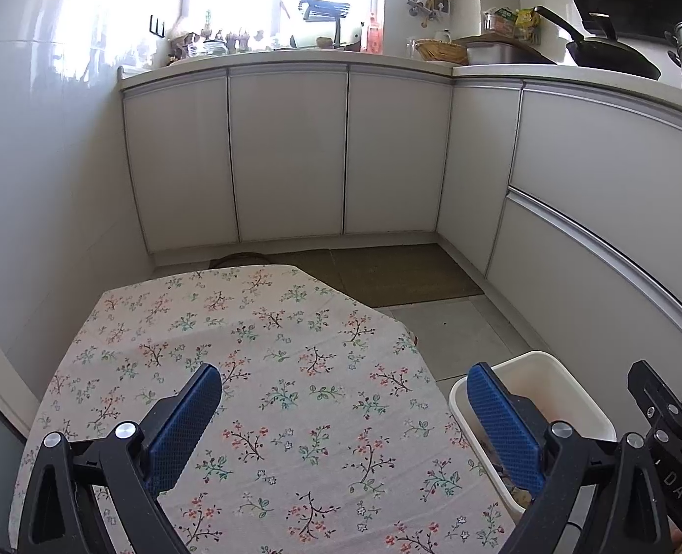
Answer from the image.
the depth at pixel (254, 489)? ~24.7 cm
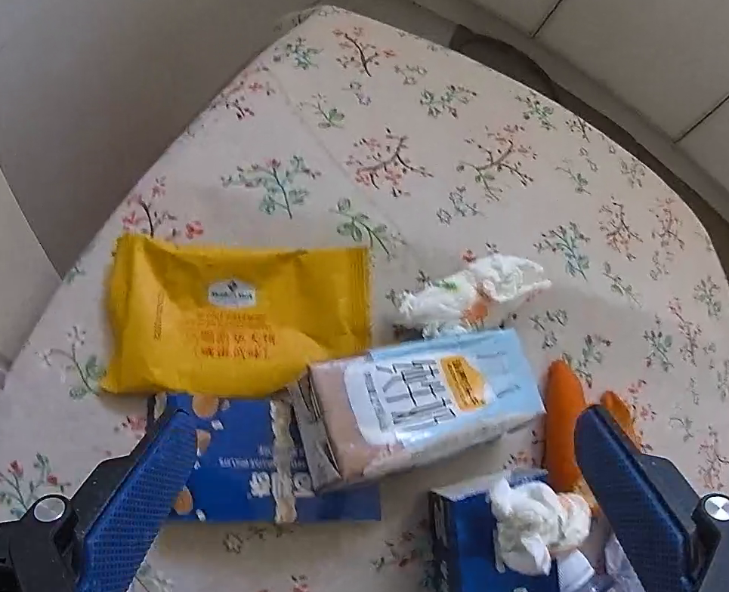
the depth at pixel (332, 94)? ~30.7 cm
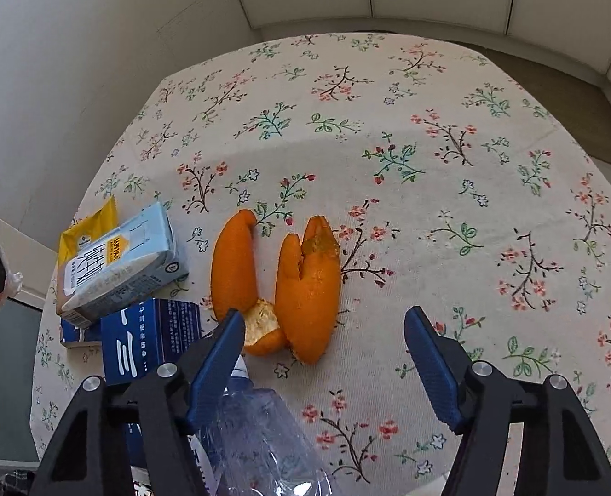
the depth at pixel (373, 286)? ~16.2 cm
